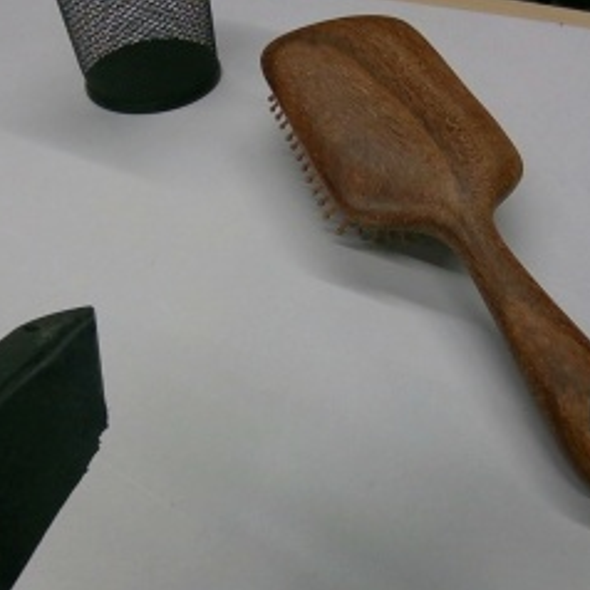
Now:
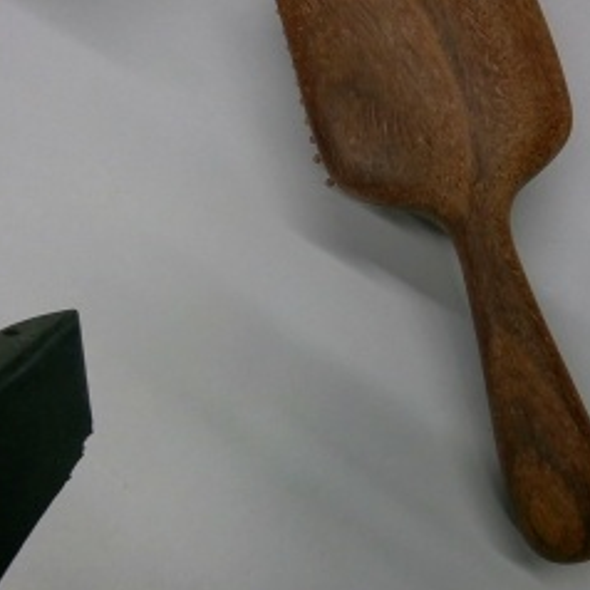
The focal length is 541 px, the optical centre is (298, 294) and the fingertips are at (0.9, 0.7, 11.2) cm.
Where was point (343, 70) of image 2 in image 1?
[342, 137]
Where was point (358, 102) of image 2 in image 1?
[358, 154]
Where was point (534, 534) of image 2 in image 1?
out of view
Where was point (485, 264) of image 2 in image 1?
[484, 254]
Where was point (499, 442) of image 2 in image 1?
[536, 394]
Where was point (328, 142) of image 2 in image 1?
[337, 185]
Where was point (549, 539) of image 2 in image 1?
out of view
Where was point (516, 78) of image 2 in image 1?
[473, 131]
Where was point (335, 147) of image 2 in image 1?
[345, 186]
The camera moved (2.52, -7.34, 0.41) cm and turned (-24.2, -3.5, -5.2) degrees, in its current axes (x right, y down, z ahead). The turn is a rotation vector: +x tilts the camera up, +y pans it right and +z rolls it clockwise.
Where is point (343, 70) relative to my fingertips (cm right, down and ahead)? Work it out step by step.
Match in image 1: (342, 137)
Lens distortion: small
Corrected for the turn = (342, 137) rotated by (24.2, 3.5, 5.2) degrees = (422, -161)
Shift in y = -161 − 70 = -231 px
Pixels from centre = -161 − 294 = -455 px
Depth = (focal length × move down − pixels from centre × move ahead) ÷ shift = (541 × (-7.34) − (-455) × 0.41) ÷ (-231) = (-3970.94 − (-186.55)) ÷ (-231) = -3784.39 ÷ (-231) = 16.4 cm
Right of the camera = (x − centre x) × depth ÷ focal length = (343 − 298) × 16.4 ÷ 541 = 1.4 cm
Down from the camera = (y − centre y) × depth ÷ focal length = (70 − 294) × 16.4 ÷ 541 = -6.8 cm
From the fingertips = (right, down, depth) − fingertips = (1.4, -6.8, 16.4) − (0.9, 0.7, 11.2) = (0.5, -7.5, 5.2) cm
Would the fingertips close on that exact spot? no
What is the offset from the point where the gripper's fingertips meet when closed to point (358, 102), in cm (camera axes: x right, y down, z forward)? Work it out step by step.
Match in image 1: (358, 154)
Lens distortion: small
Corrected for the turn = (358, 154) rotated by (24.2, 3.5, 5.2) degrees = (439, -133)
Shift in y = -133 − 102 = -235 px
Pixels from centre = -133 − 294 = -427 px
Depth = (focal length × move down − pixels from centre × move ahead) ÷ shift = (541 × (-7.34) − (-427) × 0.41) ÷ (-235) = (-3970.94 − (-175.07)) ÷ (-235) = -3795.87 ÷ (-235) = 16.2 cm
Right of the camera = (x − centre x) × depth ÷ focal length = (358 − 298) × 16.2 ÷ 541 = 1.8 cm
Down from the camera = (y − centre y) × depth ÷ focal length = (102 − 294) × 16.2 ÷ 541 = -5.7 cm
From the fingertips = (right, down, depth) − fingertips = (1.8, -5.7, 16.2) − (0.9, 0.7, 11.2) = (0.9, -6.4, 5.0) cm
Would the fingertips close on that exact spot? no
